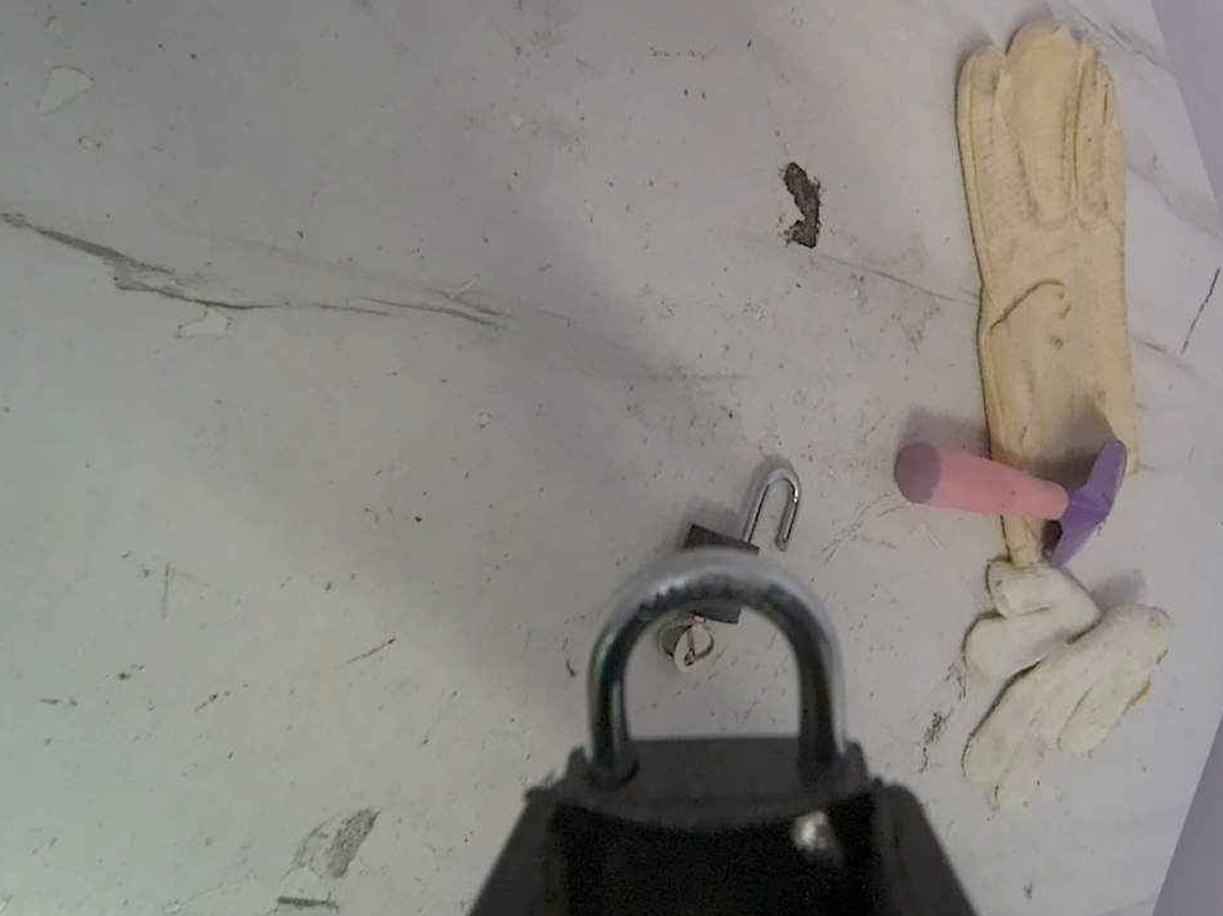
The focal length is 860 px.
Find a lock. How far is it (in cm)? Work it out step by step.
Position in the image: (709, 831)
Edge pixels: (558, 798), (871, 798)
Size in the image = 871 - 558 = 313 px
Physical size ≈ 3.1 cm
Distance from the camera = focal length * physical size / size in the image = 860 * 3.1 / 313 = 8.5 cm
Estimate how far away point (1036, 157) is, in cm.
41.3
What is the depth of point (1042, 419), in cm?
44.3
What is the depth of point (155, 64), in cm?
19.9
